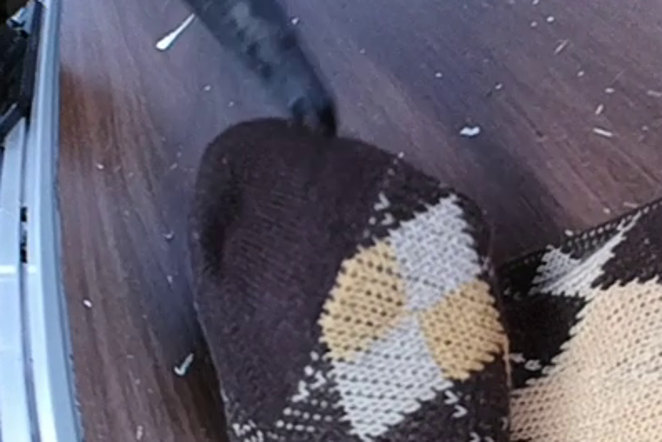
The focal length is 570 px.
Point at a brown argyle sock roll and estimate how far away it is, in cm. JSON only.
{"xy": [344, 282], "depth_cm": 8.1}
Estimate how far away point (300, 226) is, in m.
0.086
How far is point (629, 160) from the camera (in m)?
0.115
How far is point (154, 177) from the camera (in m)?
0.201
